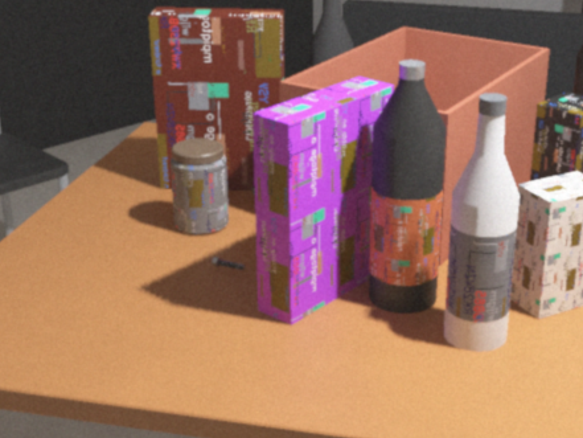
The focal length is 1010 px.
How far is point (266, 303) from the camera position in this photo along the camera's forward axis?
1261 millimetres

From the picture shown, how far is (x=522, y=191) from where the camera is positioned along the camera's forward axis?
122.3cm

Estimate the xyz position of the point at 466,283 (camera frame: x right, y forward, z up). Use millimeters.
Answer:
(200, 1149, -74)

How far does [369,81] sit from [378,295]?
272mm

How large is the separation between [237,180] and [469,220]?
0.584 m

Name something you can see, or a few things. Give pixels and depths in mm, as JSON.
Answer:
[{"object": "box", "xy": [214, 81], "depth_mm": 1555}, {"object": "bottle", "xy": [406, 196], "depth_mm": 1197}]

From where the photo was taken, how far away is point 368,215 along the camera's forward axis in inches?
51.28

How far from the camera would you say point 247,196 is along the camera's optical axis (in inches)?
63.25

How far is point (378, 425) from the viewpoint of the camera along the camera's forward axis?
3.455 ft

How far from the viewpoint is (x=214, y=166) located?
1439 millimetres

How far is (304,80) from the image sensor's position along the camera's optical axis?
4.782ft

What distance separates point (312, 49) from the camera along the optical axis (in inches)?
67.55

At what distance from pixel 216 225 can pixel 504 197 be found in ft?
1.662

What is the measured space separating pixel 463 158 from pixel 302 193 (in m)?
0.290

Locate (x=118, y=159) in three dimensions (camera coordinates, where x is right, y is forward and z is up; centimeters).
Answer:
(-29.6, 175.8, 10.2)
